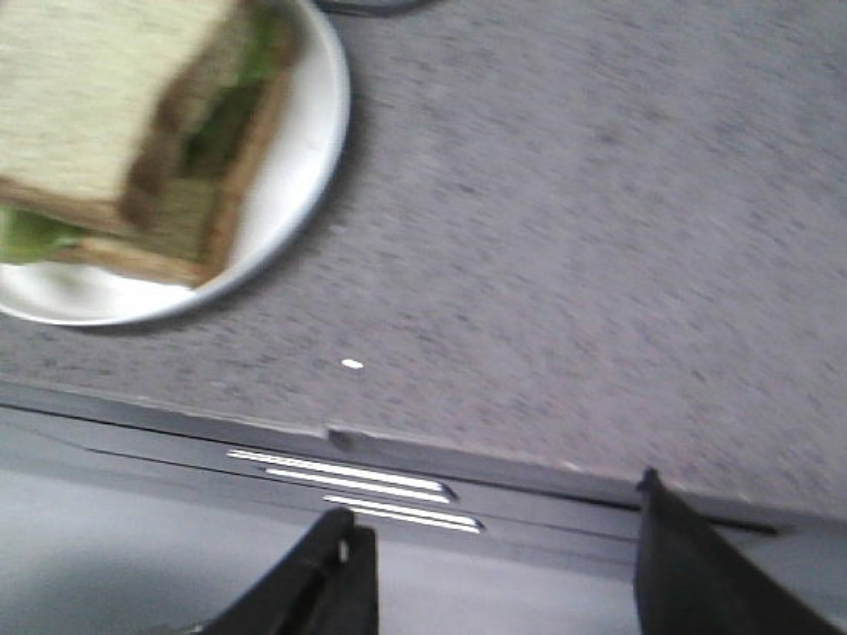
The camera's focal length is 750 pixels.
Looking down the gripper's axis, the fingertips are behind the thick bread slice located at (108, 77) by nineteen centimetres.
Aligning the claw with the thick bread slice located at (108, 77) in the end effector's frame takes fourteen centimetres left and seven centimetres up.
